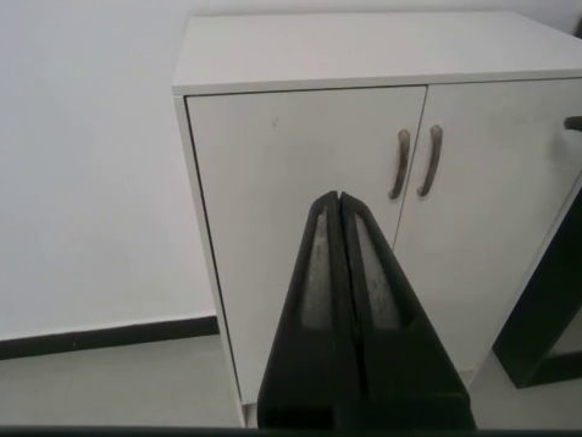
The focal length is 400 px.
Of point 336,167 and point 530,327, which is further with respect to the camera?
point 530,327

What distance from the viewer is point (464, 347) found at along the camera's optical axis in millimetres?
584

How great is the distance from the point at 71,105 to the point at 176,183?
0.522 feet

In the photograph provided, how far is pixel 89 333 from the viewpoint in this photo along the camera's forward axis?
752 millimetres

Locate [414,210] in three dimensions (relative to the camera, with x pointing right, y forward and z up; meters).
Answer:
(0.122, 0.394, 0.008)

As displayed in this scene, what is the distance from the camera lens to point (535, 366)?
651mm

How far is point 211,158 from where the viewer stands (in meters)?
0.316

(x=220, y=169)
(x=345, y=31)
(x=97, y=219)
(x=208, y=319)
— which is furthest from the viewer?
(x=208, y=319)

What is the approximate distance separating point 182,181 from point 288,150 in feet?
0.990

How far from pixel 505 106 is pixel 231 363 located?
0.415 metres

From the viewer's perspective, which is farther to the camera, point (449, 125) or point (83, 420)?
point (83, 420)

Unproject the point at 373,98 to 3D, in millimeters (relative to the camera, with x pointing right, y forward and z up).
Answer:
(64, 311, 93)

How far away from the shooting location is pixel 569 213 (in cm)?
54.9

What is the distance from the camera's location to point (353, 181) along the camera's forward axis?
36.0cm

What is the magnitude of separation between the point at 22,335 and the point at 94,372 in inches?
5.66

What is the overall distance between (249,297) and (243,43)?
250 millimetres

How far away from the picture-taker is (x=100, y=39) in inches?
18.14

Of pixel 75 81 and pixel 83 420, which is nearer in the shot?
pixel 75 81

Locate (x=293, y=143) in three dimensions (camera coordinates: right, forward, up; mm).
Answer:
(2, 323, 60)

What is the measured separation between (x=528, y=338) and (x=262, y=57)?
0.628 meters

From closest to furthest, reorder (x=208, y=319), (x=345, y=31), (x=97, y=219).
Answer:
(x=345, y=31) < (x=97, y=219) < (x=208, y=319)

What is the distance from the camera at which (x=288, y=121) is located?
1.019 ft

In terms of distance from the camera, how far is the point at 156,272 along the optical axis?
0.690 meters
